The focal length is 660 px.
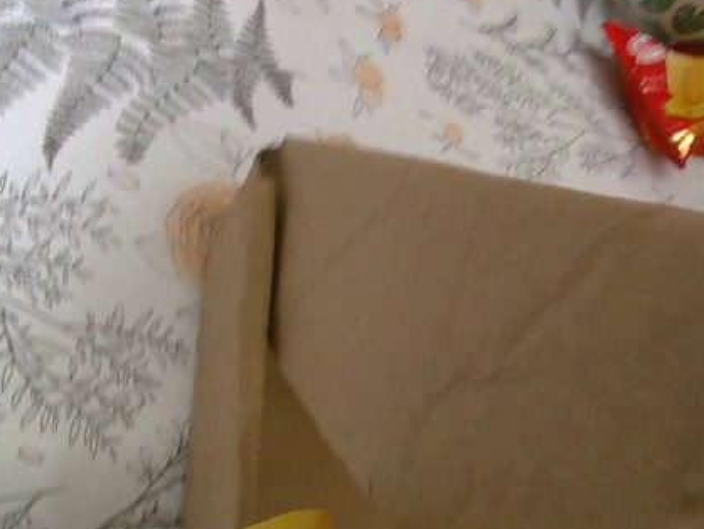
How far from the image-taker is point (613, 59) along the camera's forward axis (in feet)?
1.182

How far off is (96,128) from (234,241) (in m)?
0.066

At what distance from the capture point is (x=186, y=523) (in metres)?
0.170

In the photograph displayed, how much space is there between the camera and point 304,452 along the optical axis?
0.194 metres

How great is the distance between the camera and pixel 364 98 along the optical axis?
0.266 m

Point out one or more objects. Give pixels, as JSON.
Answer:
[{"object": "lid", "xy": [578, 383]}]

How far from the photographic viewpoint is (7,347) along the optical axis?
17.6cm

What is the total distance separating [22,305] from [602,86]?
0.965 ft

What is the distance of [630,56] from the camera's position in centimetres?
33.1

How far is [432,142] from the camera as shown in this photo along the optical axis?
27.2 centimetres

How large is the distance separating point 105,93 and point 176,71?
2.6 centimetres

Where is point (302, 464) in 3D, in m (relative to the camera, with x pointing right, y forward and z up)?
(-0.014, 0.192, -0.059)

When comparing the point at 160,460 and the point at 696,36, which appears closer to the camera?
the point at 160,460

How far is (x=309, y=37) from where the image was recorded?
0.871ft

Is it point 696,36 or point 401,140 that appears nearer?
point 401,140

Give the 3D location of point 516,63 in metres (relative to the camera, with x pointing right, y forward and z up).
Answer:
(0.080, 0.319, 0.098)

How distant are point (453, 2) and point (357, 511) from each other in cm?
23.8

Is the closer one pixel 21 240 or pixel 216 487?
pixel 216 487
